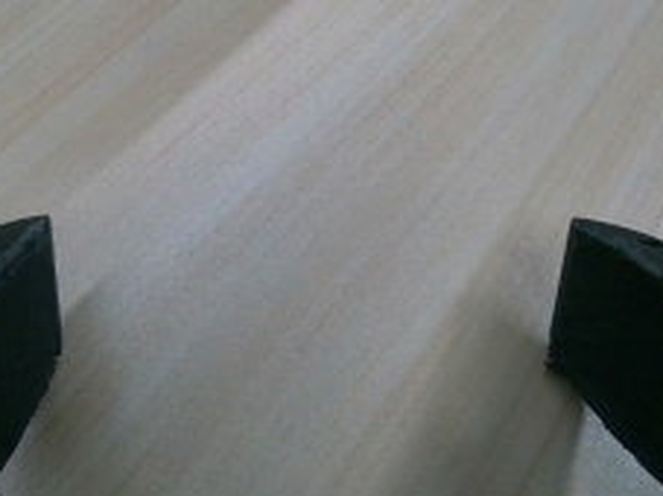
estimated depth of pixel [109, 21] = 130 millimetres
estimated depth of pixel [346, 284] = 111 millimetres
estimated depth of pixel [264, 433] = 99 millimetres
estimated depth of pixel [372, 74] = 132 millimetres
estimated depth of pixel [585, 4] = 147 millimetres
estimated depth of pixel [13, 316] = 73 millimetres
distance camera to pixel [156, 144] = 118 millimetres
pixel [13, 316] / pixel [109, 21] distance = 82 millimetres
